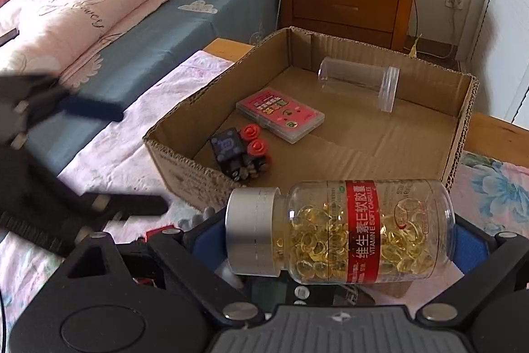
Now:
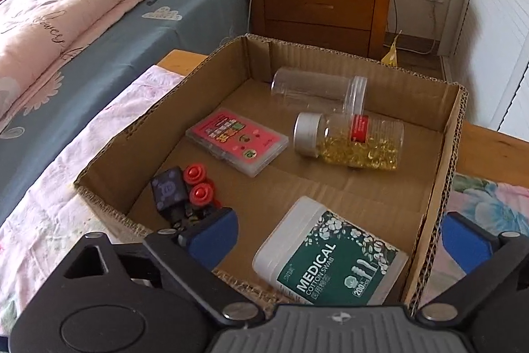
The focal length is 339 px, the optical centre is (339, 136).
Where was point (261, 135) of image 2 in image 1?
[301, 111]
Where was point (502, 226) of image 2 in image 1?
[505, 197]
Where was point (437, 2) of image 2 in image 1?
[456, 9]
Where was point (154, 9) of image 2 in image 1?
[189, 2]
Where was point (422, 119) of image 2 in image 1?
[440, 105]
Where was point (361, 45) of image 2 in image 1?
[383, 46]
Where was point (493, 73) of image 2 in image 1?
[507, 77]
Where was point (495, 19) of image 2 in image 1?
[510, 27]
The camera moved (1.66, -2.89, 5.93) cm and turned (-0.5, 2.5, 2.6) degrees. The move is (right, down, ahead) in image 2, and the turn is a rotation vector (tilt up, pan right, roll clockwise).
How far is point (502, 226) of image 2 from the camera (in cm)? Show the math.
Same point in image 1: (505, 197)
Lens distortion: too large to triangulate
Depth by eye ≈ 27.7 cm
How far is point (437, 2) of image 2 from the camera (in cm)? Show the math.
Same point in image 1: (456, 9)
Lens distortion: too large to triangulate
Depth by eye ≈ 135.7 cm
